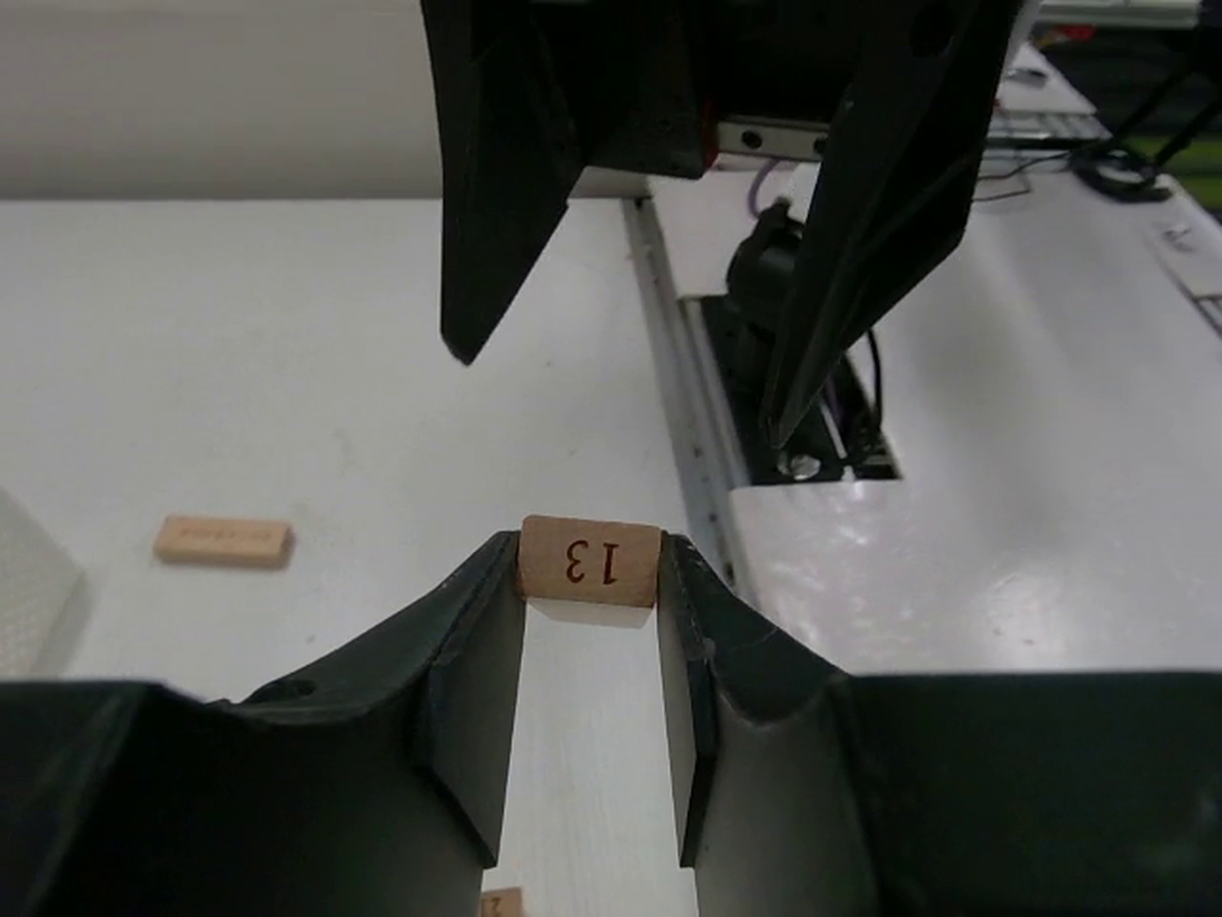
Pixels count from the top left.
Question: Report the depth value at the small tan block at (569, 558). Use a full sentence.
Answer: The distance from the camera to the small tan block at (569, 558) comes out to 13.1 centimeters.

Question: Report the depth value at the white perforated box at (41, 574). Use a full sentence.
Answer: The distance from the camera to the white perforated box at (41, 574) comes out to 40.9 centimeters.

Question: open gripper how much for the small tan block at (569, 558)? Use a full sentence.
Answer: To grasp the small tan block at (569, 558), the gripper must open about 1.4 centimeters.

